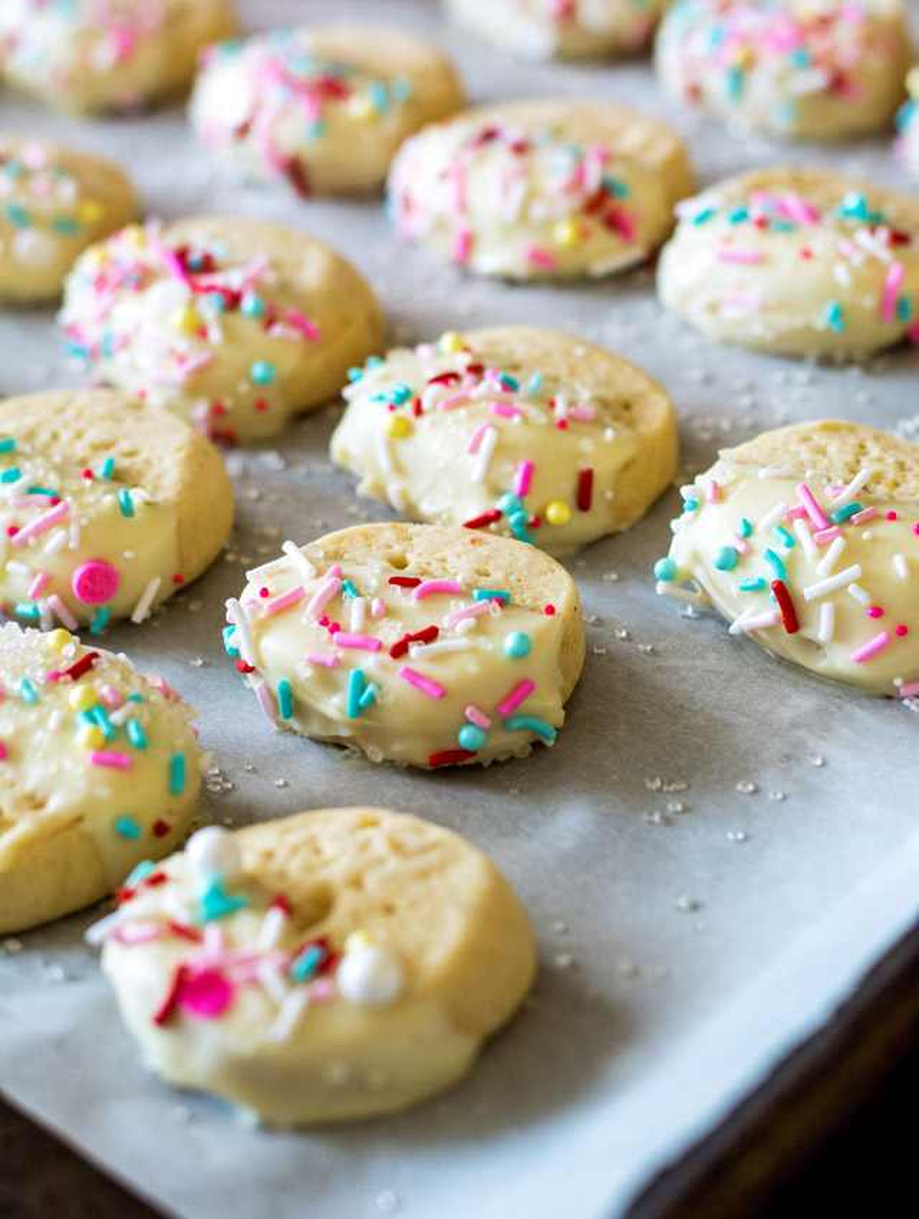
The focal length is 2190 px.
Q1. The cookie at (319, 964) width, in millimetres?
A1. 46mm

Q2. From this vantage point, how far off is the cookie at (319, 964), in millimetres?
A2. 238mm

